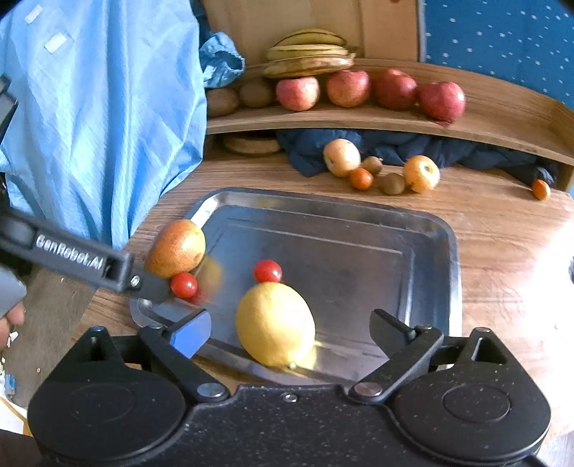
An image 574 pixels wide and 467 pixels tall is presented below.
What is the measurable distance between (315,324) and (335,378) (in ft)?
0.167

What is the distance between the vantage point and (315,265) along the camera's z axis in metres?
0.259

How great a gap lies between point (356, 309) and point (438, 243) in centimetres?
11.5

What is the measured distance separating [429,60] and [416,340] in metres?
0.446

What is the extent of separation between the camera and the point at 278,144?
0.406m

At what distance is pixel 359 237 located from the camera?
0.273 metres

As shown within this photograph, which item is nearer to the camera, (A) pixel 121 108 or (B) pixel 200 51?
(A) pixel 121 108

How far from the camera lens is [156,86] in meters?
0.311

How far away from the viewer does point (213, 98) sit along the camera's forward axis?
0.376 m

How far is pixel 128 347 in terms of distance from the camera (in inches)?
3.01

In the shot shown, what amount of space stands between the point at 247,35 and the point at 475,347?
50.9 cm

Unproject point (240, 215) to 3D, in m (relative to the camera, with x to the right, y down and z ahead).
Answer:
(-0.060, -0.039, 0.322)

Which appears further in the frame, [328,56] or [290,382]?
[328,56]

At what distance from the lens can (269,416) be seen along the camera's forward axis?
1.91 inches

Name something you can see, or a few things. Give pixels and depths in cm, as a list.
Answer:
- wooden shelf (358, 119): 32.8 cm
- steel tray (358, 230): 28.0 cm
- mango (176, 248): 23.7 cm
- yellow lemon (276, 323): 16.6 cm
- dark blue cloth (394, 147): 34.9 cm

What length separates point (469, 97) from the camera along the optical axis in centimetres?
32.2

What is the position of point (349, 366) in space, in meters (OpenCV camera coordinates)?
(0.046, 0.092, 0.189)

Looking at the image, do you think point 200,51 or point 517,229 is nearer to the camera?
point 517,229
